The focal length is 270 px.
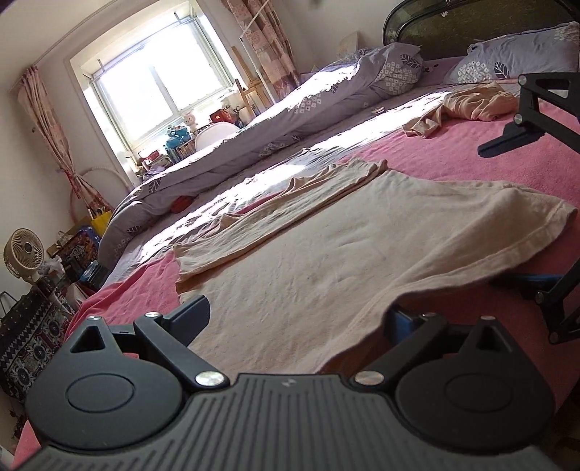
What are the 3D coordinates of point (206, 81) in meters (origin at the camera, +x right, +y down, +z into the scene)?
(-1.000, -1.830, 2.725)

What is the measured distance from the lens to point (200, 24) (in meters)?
2.299

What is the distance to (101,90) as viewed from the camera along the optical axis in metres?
2.273

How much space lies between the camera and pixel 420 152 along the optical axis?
1.452 ft

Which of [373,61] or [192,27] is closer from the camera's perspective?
[373,61]

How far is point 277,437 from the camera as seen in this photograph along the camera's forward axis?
0.043m

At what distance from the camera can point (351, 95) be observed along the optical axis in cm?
109.0

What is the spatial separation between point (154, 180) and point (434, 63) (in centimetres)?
150.1

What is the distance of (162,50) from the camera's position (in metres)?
2.371

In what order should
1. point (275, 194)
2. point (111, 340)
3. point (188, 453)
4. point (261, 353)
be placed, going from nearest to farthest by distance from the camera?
1. point (188, 453)
2. point (111, 340)
3. point (261, 353)
4. point (275, 194)

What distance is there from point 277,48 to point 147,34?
1.722 m

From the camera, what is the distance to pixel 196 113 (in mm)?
2776

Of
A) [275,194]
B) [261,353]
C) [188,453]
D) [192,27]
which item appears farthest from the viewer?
[192,27]

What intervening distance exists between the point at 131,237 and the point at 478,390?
120.4 cm

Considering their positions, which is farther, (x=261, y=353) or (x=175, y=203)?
(x=175, y=203)

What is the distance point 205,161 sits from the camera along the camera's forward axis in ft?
3.468

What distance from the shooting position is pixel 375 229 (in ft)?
0.918

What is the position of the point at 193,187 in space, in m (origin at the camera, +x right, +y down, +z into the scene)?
(-0.403, -0.202, 1.059)

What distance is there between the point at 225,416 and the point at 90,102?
9.822 feet

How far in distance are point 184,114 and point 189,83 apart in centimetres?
38.7

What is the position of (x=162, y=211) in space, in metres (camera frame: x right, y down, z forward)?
(-0.534, -0.104, 1.033)

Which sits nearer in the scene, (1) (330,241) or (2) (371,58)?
(1) (330,241)

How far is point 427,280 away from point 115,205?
268.0 centimetres
